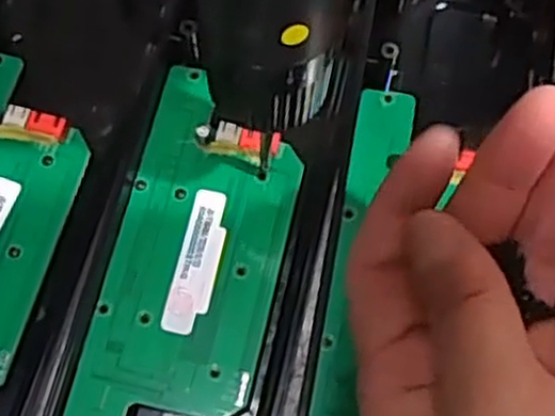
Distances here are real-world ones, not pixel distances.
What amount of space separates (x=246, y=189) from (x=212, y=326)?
4.8 cm

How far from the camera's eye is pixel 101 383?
0.244m

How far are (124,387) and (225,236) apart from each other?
5.9 cm

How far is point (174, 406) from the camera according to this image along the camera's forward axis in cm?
24.4

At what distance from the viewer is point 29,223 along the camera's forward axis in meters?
0.265

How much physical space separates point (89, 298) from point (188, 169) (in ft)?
0.178

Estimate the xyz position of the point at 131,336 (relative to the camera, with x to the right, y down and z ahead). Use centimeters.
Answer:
(-4.7, 4.1, 25.0)

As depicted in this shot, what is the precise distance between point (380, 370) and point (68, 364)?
0.112 meters

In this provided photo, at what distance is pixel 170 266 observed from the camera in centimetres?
26.0

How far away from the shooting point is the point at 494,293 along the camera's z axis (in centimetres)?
17.6

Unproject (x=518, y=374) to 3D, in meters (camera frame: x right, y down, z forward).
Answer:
(0.048, 0.033, 0.158)

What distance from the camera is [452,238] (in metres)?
0.185

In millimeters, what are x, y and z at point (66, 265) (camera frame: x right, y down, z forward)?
(-71, 19, 265)

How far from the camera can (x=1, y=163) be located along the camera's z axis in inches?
10.71

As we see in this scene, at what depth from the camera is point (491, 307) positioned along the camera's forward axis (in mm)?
172

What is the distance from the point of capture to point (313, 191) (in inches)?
10.69
